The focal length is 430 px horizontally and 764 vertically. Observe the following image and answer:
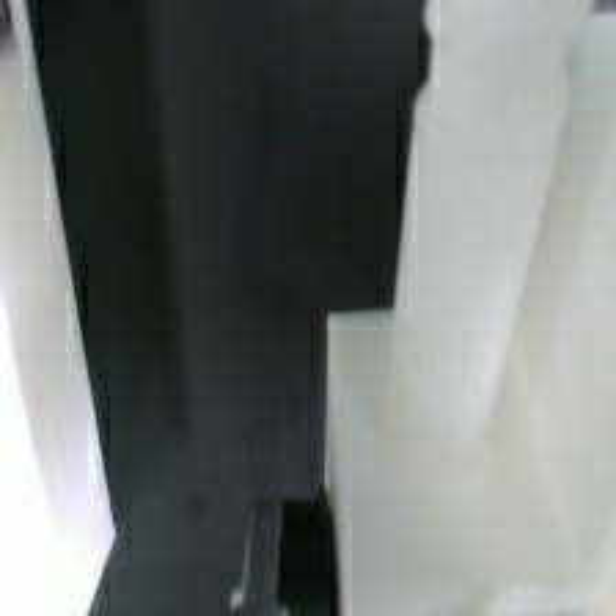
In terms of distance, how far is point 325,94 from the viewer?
0.14 meters

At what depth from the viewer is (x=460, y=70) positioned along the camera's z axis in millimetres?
118

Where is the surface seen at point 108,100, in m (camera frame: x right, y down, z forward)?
(-0.064, -0.036, 0.137)

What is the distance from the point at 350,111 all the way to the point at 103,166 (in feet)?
0.26

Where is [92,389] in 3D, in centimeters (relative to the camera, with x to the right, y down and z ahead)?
(-8.0, 1.7, 15.8)

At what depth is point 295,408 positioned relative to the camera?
0.16m

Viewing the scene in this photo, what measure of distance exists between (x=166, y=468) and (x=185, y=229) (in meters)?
0.05

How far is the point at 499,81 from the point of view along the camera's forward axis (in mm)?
118

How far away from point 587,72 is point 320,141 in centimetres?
7.6

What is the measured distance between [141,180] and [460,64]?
0.10 meters

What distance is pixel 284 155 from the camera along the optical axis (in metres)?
0.14

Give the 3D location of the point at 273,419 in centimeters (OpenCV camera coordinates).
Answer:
(-1.4, 2.4, 16.1)

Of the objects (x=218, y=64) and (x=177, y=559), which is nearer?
(x=218, y=64)

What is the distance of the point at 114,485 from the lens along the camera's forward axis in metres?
0.17

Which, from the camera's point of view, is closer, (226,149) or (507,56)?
(507,56)

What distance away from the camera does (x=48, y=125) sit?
5.43 inches

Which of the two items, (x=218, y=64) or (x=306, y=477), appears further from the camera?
(x=306, y=477)

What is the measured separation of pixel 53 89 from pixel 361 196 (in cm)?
9.9

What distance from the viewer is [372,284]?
0.15 meters

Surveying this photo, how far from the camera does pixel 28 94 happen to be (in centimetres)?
13.3

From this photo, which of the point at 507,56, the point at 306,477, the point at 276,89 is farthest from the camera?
the point at 306,477

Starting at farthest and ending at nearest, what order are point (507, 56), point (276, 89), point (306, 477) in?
point (306, 477) → point (276, 89) → point (507, 56)
